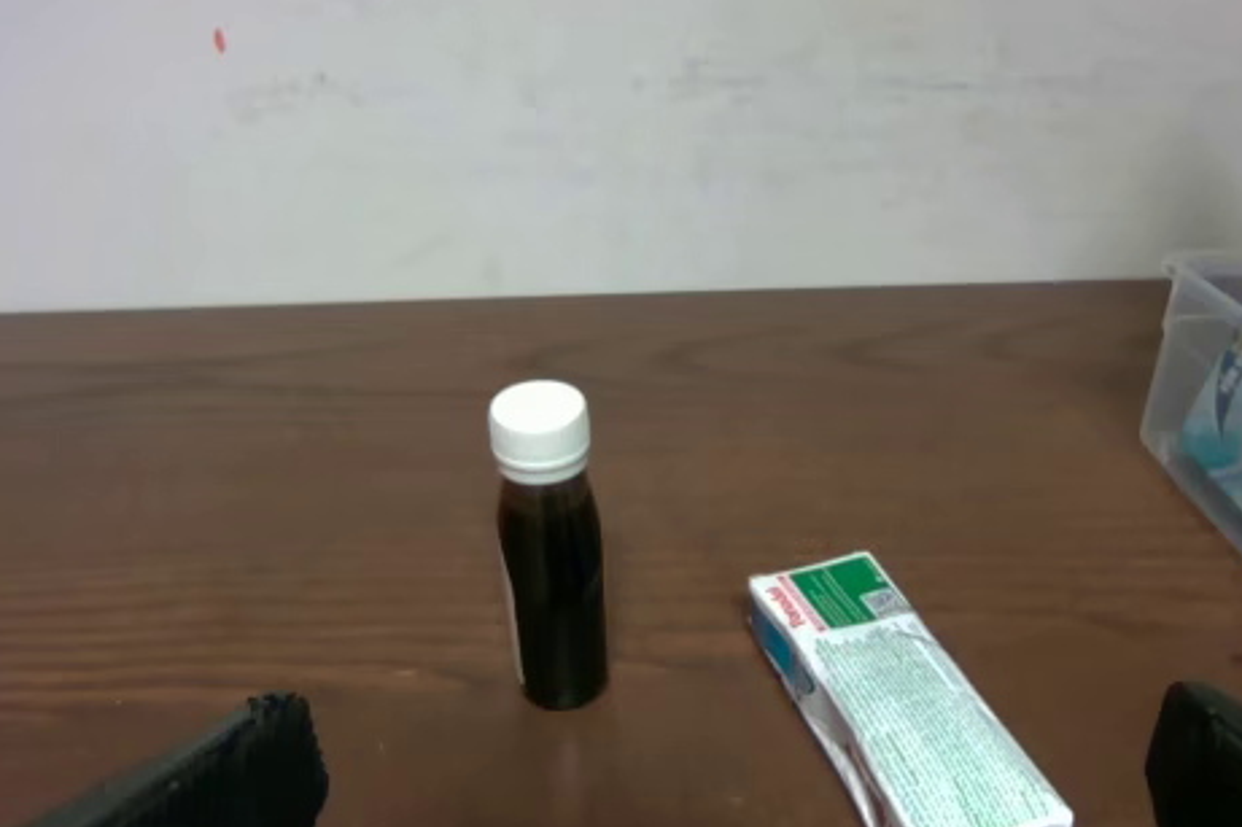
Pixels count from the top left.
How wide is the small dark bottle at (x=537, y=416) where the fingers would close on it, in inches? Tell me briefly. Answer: 1.2 inches
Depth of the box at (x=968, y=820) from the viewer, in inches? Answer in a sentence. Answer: The box at (x=968, y=820) sits about 9.5 inches away.
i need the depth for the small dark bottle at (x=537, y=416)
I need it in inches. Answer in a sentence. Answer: I'd say 10.2 inches.
